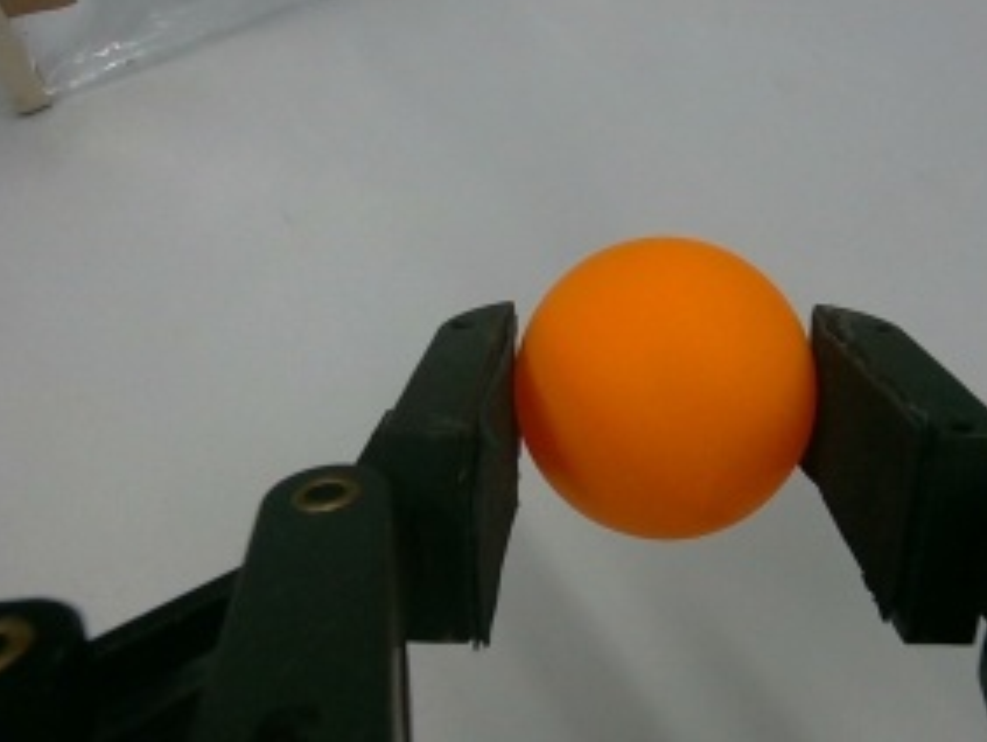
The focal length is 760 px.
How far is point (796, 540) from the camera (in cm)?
18.0
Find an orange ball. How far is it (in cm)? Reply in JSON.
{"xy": [666, 386], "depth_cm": 8.1}
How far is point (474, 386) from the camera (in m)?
0.08
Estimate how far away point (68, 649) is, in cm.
5.5
